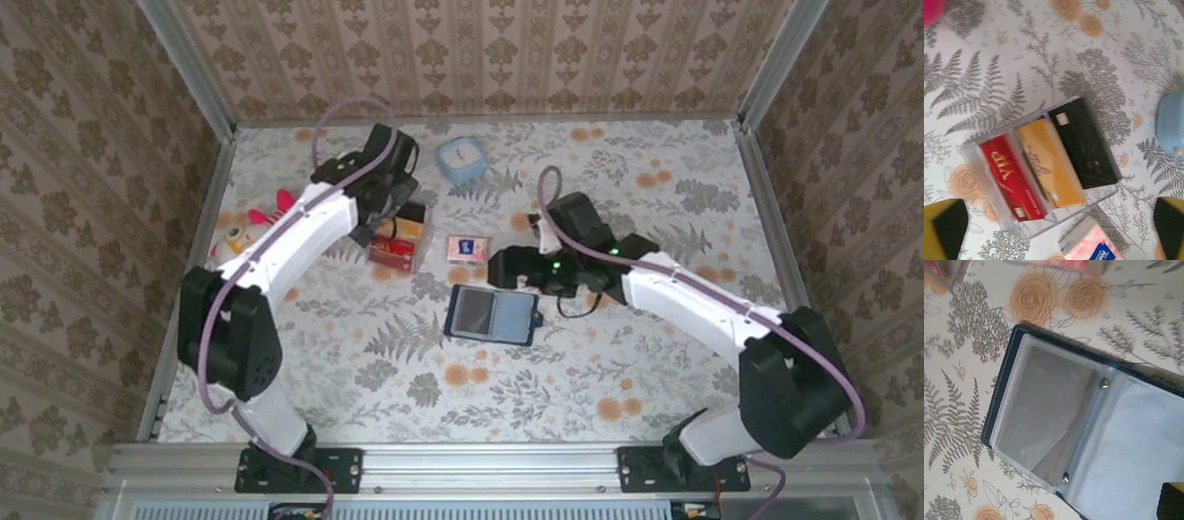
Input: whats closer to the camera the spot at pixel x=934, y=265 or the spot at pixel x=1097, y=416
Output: The spot at pixel x=1097, y=416.
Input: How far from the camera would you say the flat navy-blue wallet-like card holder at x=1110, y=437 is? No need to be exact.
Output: 192 millimeters.
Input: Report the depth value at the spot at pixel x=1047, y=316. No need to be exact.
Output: 221 millimeters.
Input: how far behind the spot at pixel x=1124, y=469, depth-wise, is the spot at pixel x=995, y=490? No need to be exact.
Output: 66 millimeters.
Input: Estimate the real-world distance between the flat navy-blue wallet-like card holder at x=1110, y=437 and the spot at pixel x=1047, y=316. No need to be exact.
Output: 95 millimeters.
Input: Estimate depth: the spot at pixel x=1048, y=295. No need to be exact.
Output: 219 millimeters.
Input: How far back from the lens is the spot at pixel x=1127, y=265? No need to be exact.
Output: 192 millimeters.
